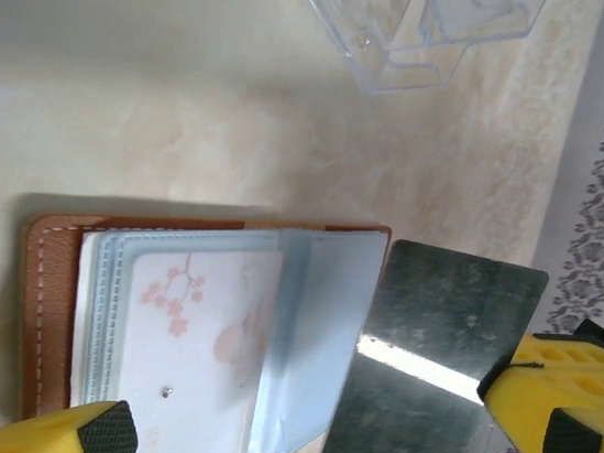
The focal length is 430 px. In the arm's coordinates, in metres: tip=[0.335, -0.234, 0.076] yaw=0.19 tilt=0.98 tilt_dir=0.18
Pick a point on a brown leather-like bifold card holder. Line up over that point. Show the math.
Brown leather-like bifold card holder: pixel (41, 310)
Going straight down, the gripper lands at: (186, 344)
Gap right in the image: about -0.028 m
Gap up in the image: about 0.023 m
Image right, in the arm's axes = (cos(yaw), sin(yaw)) = (cos(0.19), sin(0.19)) = (0.982, 0.189)
Image up, in the arm's axes = (-sin(yaw), cos(yaw)) = (-0.189, 0.982)
Move = gap right * image right + gap up * image up = -0.028 * (0.982, 0.189) + 0.023 * (-0.189, 0.982) = (-0.032, 0.017) m
New position = tip + move = (0.335, -0.234) + (-0.032, 0.017) = (0.303, -0.217) m
Distance to move = sqrt((-0.032)^2 + 0.017^2) = 0.036 m
Lined up to begin with (within 0.02 m)? 0.036 >= 0.02, so no
